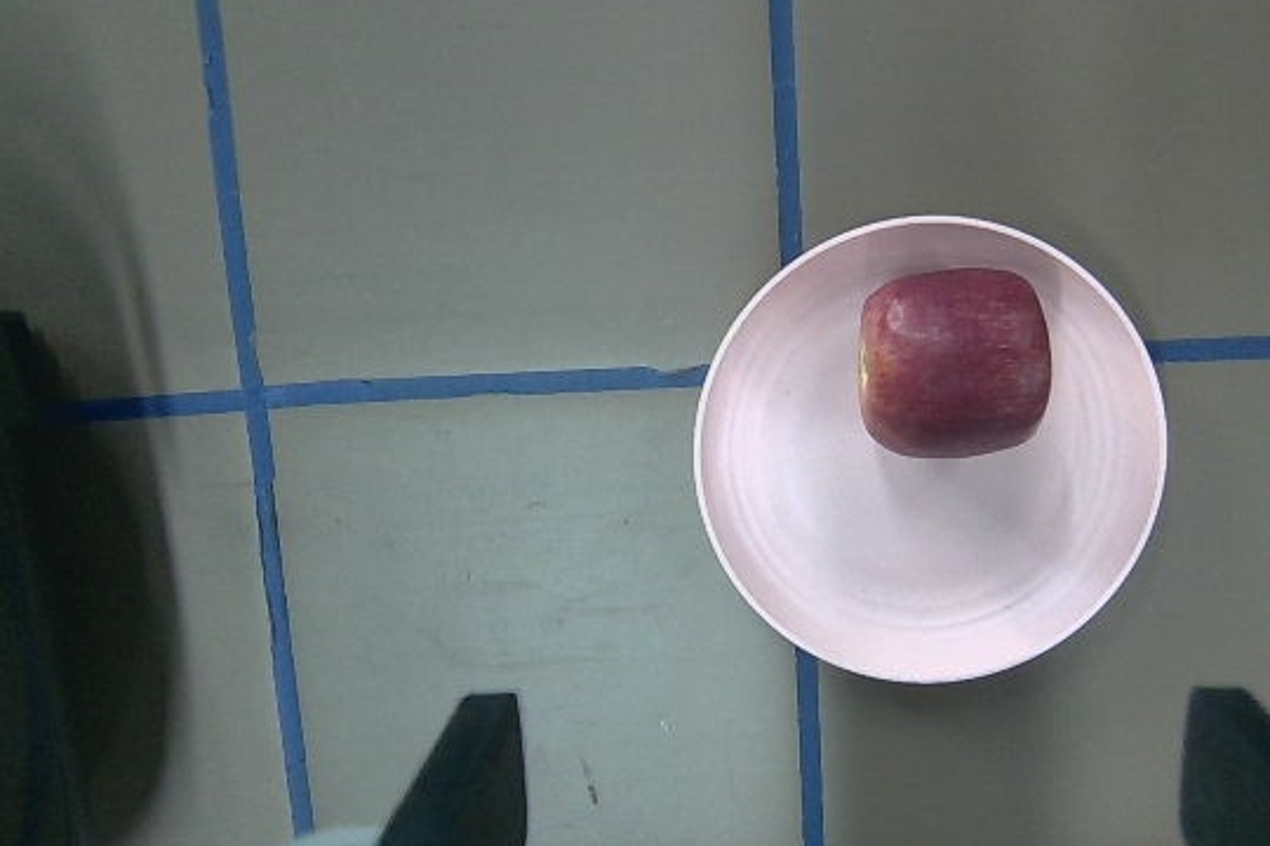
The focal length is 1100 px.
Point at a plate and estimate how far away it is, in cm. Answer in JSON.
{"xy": [906, 569], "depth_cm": 48.5}
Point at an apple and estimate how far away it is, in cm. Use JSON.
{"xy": [953, 353], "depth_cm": 39.4}
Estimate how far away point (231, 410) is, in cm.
48.3
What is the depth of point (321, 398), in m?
0.482
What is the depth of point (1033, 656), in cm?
49.6
